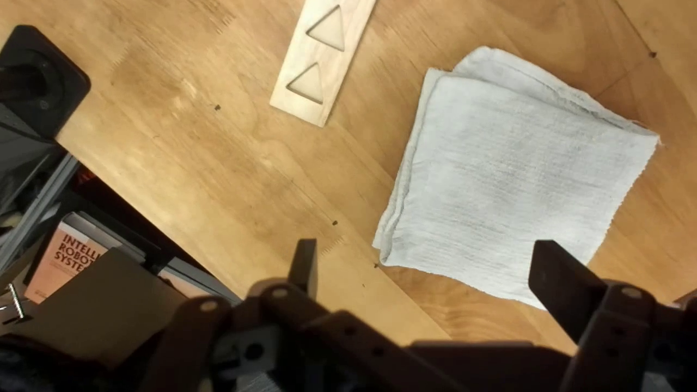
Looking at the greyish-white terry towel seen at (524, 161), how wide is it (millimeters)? 194 millimeters
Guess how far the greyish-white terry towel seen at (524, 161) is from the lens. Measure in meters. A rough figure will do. 0.36 meters
